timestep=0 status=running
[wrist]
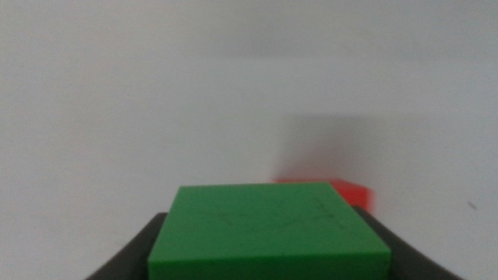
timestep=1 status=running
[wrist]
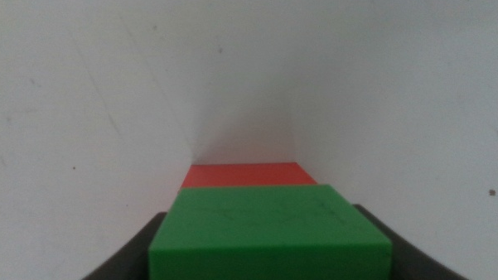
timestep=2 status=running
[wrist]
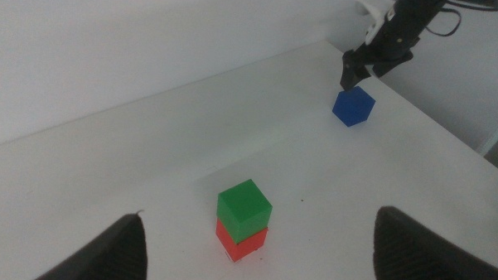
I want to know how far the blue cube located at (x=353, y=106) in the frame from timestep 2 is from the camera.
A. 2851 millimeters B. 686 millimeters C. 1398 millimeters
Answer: B.
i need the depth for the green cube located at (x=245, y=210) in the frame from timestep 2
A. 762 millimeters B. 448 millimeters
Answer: B.
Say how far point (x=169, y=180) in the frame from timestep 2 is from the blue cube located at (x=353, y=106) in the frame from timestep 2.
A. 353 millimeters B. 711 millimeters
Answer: A.
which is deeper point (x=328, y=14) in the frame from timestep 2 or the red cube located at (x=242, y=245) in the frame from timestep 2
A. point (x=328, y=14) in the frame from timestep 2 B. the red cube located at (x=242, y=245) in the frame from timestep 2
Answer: A.
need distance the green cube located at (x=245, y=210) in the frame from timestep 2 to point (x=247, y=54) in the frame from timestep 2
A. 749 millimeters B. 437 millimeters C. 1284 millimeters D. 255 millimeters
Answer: B.
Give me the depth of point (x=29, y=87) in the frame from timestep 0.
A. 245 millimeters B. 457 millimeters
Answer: A.
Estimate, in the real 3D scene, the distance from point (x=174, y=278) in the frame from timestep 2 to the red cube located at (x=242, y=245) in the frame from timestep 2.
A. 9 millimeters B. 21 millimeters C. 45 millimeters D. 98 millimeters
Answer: D.
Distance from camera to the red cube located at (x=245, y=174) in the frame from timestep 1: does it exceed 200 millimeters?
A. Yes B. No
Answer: B.
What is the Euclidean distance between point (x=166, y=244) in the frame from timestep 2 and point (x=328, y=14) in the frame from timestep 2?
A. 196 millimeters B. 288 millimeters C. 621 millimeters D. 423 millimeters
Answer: C.
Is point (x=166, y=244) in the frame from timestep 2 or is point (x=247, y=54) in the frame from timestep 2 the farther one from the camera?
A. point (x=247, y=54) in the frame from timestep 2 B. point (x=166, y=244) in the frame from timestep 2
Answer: A.
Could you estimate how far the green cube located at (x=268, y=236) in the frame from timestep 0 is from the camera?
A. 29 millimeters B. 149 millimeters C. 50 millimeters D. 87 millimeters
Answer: D.
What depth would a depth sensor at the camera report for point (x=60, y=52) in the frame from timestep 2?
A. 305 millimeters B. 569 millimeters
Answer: B.
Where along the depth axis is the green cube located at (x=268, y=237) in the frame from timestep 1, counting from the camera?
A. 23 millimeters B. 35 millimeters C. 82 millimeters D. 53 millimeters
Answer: C.
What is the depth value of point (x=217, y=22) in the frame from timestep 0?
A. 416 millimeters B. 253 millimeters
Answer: B.
